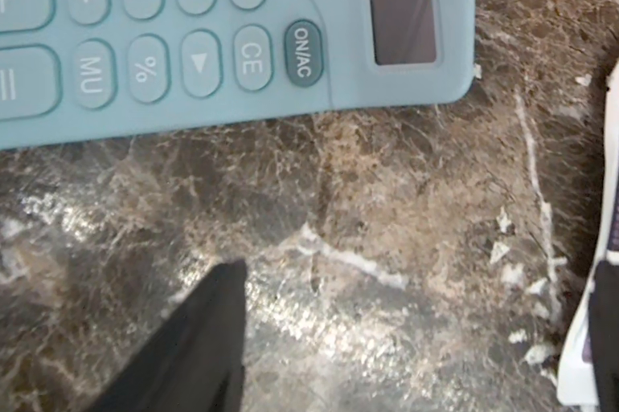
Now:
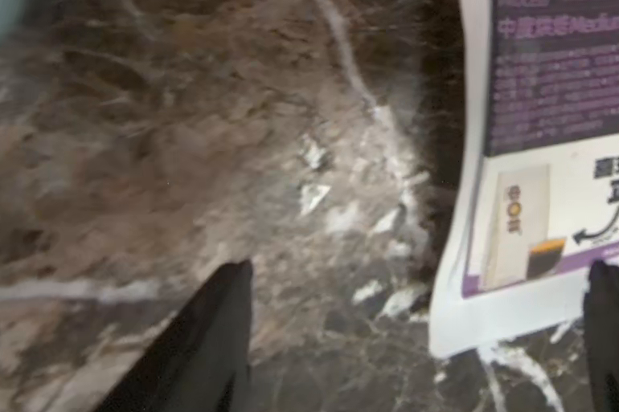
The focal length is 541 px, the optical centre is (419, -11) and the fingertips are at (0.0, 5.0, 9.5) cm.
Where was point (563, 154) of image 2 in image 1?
out of view
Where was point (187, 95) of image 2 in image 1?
[449, 164]
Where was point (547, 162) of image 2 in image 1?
out of view
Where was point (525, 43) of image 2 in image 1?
out of view
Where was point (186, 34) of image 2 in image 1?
[457, 129]
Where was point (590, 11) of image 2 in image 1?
out of view
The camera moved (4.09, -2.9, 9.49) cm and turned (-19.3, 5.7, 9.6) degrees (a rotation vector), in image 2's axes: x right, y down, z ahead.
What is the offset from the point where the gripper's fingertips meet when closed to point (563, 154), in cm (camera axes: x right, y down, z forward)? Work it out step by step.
Same point in image 1: out of view, so can't triangulate
Depth by eye ≈ 13.4 cm
Right of the camera ≈ 3.6 cm
Down from the camera ≈ 3.8 cm
From the fingertips = (right, down, depth) − fingertips = (3.6, 3.8, 13.4) − (0.0, 5.0, 9.5) = (3.6, -1.2, 3.9) cm
If I closed now, would that point be between the fingertips? no
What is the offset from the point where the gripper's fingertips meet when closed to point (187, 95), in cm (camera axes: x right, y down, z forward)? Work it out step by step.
Same point in image 1: (449, 164)
Lens distortion: small
Corrected for the turn = (449, 164) rotated by (19.3, -5.7, -9.6) degrees = (407, -26)
Disparity in x = 407 − 187 = 220 px
Pixels from centre = 407 − 419 = -12 px
Depth = (focal length × move right − pixels from centre × move ahead) / disparity = (541 × 4.09 − (-12) × 9.49) / 220 = (2212.69 − (-113.88)) / 220 = 2326.57 / 220 = 10.6 cm
Right of the camera ≈ -4.5 cm
Down from the camera ≈ 1.9 cm
From the fingertips = (right, down, depth) − fingertips = (-4.5, 1.9, 10.6) − (0.0, 5.0, 9.5) = (-4.5, -3.1, 1.1) cm
If I closed now, would that point be between the fingertips? no
